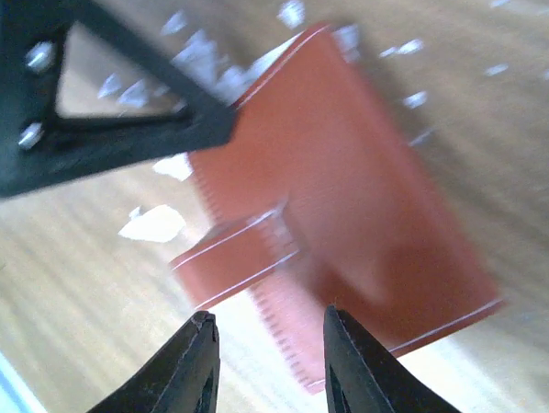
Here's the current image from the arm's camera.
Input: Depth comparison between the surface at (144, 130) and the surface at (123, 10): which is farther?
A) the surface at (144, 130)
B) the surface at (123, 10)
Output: B)
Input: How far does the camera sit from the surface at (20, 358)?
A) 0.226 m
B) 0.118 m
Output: A)
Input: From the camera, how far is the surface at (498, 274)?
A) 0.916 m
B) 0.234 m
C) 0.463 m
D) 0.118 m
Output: D)
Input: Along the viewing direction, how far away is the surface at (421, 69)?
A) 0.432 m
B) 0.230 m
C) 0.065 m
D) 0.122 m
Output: D)
